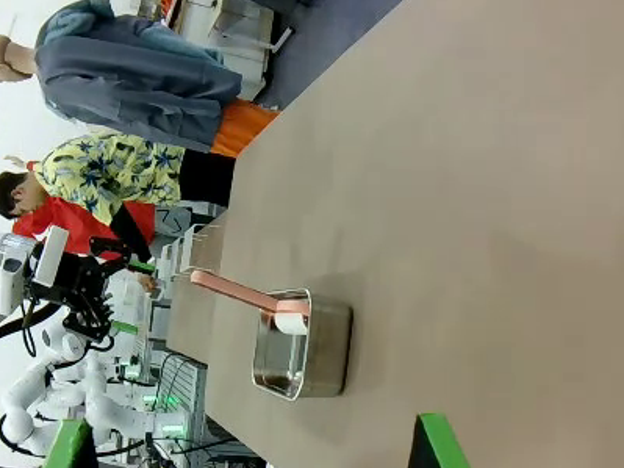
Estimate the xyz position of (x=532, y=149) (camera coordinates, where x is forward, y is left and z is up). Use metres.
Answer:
(0.412, -0.169, 0.066)

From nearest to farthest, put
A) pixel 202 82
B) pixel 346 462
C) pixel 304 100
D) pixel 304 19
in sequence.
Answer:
pixel 346 462 → pixel 304 100 → pixel 202 82 → pixel 304 19

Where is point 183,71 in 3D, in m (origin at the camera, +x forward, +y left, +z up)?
(1.934, 0.445, 0.584)

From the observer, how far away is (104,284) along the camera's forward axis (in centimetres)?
75.7

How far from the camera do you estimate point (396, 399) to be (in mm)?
516

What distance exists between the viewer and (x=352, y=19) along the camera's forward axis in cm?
276.1

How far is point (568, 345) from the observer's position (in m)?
0.342

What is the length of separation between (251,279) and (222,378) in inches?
8.56

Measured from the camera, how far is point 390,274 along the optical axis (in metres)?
0.575

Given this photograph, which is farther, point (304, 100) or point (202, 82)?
point (202, 82)

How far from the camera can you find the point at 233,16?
3829 mm

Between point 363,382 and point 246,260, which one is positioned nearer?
point 363,382

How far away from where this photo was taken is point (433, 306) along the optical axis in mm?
494

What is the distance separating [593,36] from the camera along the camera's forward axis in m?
0.361

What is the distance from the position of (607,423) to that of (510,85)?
0.910ft

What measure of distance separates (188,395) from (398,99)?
179.2cm

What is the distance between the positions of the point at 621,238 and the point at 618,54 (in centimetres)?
12.8

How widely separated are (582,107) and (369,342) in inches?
12.84

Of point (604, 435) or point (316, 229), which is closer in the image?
point (604, 435)

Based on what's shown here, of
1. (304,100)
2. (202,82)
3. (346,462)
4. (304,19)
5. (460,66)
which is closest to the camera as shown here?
(460,66)

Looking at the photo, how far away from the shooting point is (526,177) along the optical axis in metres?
0.413

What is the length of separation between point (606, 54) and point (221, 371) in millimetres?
934

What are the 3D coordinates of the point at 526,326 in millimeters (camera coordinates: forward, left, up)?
(383, -154, -63)
